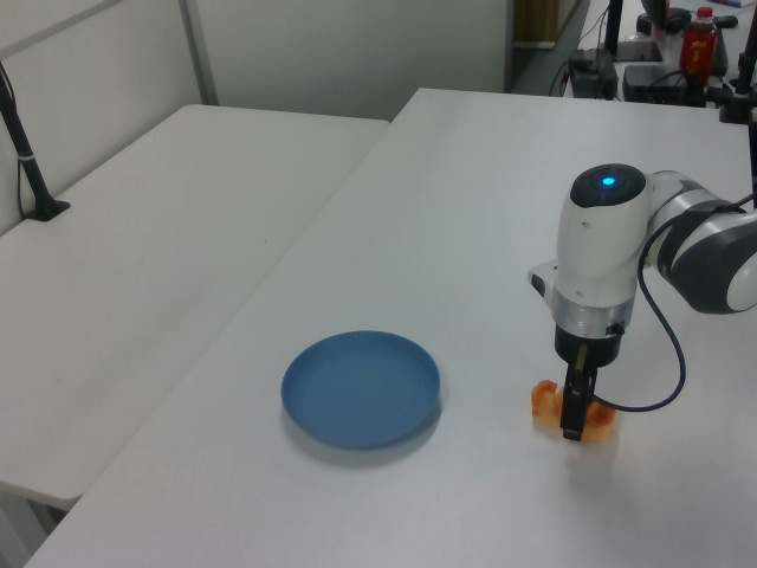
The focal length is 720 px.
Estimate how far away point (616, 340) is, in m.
0.816
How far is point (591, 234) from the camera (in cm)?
71.0
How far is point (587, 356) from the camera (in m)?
0.821
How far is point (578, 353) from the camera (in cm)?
82.2
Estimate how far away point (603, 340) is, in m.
0.808
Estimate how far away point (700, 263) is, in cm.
68.6
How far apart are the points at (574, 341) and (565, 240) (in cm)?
13.5
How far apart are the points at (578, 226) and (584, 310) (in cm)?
10.3
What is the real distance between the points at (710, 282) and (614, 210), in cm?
11.2
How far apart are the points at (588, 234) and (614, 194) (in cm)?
4.6
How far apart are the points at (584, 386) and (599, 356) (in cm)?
4.6
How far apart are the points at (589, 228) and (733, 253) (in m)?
0.131
